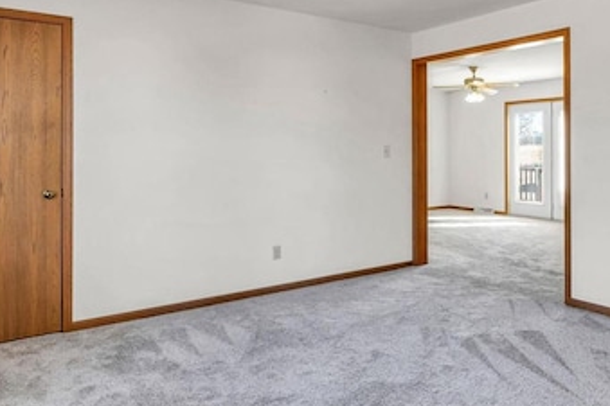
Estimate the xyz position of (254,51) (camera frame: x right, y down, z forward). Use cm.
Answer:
(-40, -128, 464)

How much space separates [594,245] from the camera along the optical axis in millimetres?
3856

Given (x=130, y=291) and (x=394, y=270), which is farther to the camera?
(x=394, y=270)

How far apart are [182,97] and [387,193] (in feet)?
7.18

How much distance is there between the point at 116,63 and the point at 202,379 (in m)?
2.27

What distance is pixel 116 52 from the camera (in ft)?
13.4

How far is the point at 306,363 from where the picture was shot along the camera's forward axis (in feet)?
10.7

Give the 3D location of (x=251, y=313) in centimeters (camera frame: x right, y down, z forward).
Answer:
(-36, 79, 432)

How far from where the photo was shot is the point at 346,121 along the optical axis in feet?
17.0

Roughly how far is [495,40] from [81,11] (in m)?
3.21

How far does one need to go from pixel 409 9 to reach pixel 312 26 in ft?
2.98

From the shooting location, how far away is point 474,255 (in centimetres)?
603

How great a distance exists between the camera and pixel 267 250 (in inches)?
191

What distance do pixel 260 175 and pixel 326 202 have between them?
2.33ft

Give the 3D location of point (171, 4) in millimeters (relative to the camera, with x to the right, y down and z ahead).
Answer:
(-977, -1508, 4244)

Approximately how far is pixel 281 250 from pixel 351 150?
3.76 ft

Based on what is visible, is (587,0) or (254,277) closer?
(587,0)

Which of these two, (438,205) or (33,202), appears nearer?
(33,202)

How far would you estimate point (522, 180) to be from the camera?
9.33 meters

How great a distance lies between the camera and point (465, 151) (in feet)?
33.7

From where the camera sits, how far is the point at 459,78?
8479mm

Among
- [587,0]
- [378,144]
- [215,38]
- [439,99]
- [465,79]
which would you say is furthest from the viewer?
[439,99]

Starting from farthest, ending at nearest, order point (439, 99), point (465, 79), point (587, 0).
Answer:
point (439, 99) > point (465, 79) > point (587, 0)
